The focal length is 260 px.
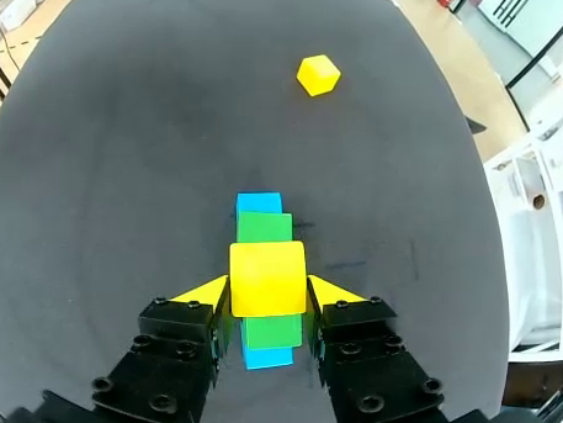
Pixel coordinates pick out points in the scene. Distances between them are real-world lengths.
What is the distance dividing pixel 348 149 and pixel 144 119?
199mm

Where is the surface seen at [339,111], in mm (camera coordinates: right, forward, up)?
(62, 258, 105)

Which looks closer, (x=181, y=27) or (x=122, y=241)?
(x=122, y=241)

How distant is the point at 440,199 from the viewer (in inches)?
10.09

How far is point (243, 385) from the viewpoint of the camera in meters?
0.166

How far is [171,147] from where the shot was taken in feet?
0.680

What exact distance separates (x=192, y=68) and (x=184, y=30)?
0.079m

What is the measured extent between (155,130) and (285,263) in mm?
176

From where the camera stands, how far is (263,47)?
26.5cm

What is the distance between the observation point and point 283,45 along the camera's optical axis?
0.898 feet

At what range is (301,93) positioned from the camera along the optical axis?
0.836ft

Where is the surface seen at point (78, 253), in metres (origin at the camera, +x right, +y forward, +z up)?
(-0.165, 0.164, -0.039)

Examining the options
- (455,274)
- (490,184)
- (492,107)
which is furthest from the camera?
(492,107)

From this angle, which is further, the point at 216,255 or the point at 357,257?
the point at 357,257

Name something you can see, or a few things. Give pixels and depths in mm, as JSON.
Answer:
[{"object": "yellow cube", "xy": [266, 274], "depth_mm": 113}]

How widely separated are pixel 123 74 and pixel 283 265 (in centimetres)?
26.3

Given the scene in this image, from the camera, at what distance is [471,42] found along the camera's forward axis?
2270 millimetres

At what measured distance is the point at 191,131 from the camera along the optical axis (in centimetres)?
21.6
